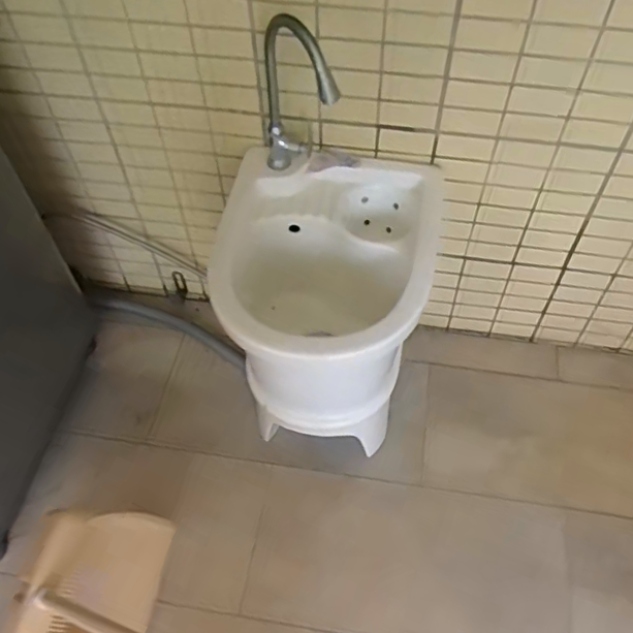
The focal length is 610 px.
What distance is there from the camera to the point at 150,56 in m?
1.062

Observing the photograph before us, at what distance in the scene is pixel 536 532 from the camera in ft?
3.881

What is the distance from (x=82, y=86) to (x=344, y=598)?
1.101 metres

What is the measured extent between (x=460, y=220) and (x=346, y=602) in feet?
2.585

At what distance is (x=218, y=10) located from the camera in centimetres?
97.7

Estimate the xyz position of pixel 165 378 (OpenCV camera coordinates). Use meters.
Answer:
(-0.368, 0.152, 1.488)

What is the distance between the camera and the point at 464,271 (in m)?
1.349

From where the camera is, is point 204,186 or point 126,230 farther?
point 126,230

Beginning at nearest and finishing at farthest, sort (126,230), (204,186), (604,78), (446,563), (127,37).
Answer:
(604,78)
(127,37)
(446,563)
(204,186)
(126,230)

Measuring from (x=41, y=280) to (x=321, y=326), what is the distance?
0.585 meters

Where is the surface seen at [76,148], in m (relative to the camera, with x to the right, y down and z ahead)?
(-0.499, -0.351, 1.275)

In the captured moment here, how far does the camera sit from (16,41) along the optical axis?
1099mm

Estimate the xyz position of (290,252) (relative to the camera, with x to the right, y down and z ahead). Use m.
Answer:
(-0.049, -0.123, 1.167)

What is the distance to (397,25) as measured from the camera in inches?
36.42

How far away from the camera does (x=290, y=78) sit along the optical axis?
999mm

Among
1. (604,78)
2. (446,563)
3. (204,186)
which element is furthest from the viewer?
(204,186)

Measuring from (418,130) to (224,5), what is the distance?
0.380 meters

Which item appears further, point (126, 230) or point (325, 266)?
point (126, 230)

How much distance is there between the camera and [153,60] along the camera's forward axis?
1.068m

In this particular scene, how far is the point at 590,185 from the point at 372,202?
40.0 cm

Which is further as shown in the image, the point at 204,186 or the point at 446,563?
the point at 204,186

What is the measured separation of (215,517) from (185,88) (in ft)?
2.833

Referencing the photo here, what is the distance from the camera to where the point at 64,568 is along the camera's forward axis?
0.961 metres
